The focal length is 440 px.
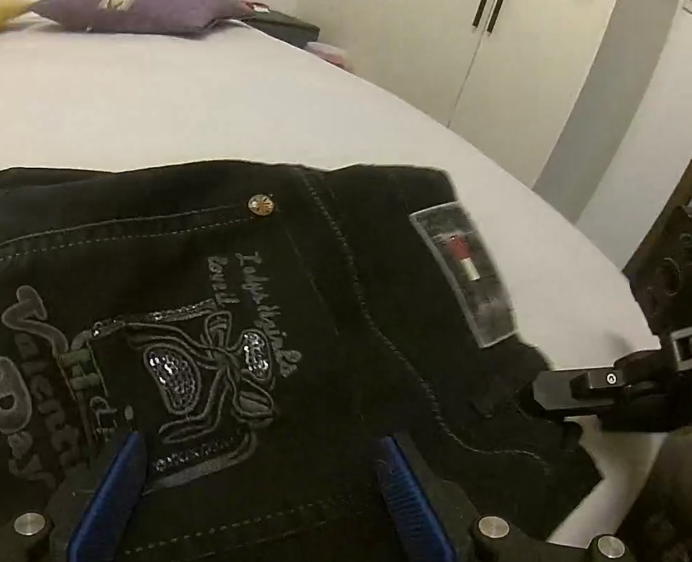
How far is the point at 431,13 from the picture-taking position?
57.37 inches

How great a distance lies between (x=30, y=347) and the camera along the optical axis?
100mm

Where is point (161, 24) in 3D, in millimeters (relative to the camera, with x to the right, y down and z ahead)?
(-310, -488, 648)

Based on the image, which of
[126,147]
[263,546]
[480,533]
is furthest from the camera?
[126,147]

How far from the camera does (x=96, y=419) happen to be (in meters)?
0.10

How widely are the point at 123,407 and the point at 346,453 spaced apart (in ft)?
0.23

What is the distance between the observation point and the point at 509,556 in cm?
6.2

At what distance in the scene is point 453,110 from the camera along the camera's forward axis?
1576 mm

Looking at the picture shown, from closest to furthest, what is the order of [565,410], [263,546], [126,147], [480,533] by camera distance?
1. [480,533]
2. [263,546]
3. [565,410]
4. [126,147]

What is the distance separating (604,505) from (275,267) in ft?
0.69

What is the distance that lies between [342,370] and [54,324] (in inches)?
3.81

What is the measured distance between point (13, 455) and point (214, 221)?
11.0 centimetres

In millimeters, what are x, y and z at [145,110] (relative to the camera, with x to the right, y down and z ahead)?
(-191, -177, 379)

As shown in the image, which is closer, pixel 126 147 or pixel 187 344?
pixel 187 344

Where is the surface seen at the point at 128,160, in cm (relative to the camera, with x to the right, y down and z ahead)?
(-16.0, -9.6, 29.2)

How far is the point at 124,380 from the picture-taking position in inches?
4.35

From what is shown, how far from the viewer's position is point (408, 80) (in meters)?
1.64

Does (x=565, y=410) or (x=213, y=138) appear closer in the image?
(x=565, y=410)

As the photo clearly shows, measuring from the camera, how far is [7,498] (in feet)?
0.24

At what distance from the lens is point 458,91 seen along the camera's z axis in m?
1.53

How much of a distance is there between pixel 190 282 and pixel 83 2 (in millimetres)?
831

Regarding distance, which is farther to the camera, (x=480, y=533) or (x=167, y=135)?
(x=167, y=135)

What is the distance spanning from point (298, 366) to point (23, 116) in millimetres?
379
